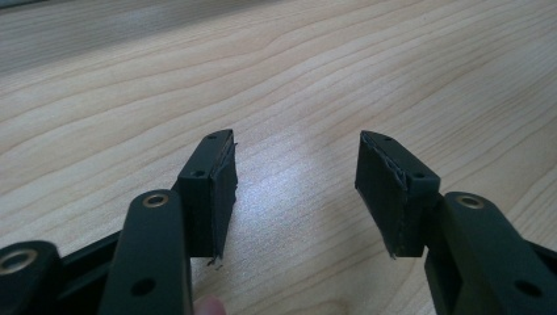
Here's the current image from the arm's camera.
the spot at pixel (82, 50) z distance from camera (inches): 5.4
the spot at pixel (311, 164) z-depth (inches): 5.0
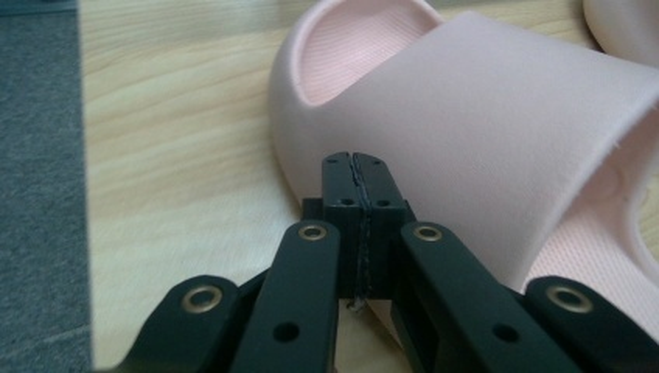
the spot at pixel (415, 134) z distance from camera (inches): 4.0
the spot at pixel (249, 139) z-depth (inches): 6.2
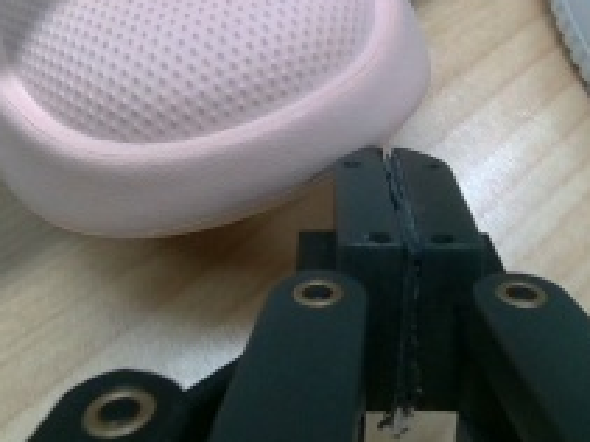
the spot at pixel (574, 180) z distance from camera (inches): 5.5
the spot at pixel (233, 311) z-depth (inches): 5.1
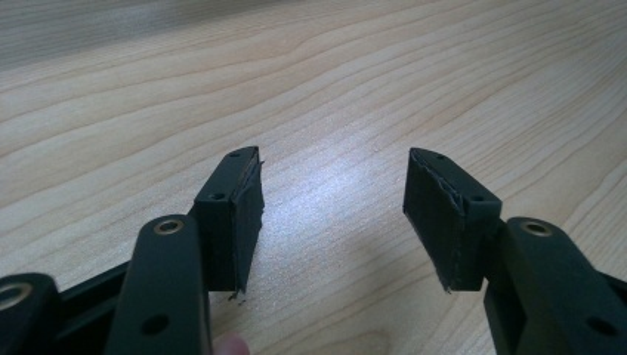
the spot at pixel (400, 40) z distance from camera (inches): 7.1
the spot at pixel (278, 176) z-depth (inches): 4.9
